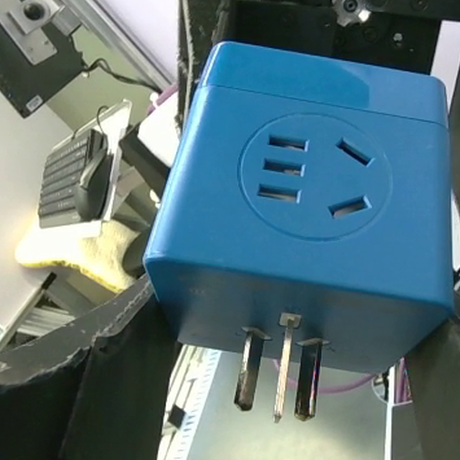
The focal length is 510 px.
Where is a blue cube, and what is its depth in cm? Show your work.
Position in the image: (306, 204)
Edge pixels: (168, 185), (450, 233)
Size in pixels = √((450 - 168)² + (233 - 185)²) = 286 px
Actual size ≈ 5.5 cm
Depth = focal length × actual size / size in pixels = 510 × 5.5 / 286 = 9.8 cm
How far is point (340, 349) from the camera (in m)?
0.118
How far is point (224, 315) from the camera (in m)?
0.109
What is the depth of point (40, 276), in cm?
226.0
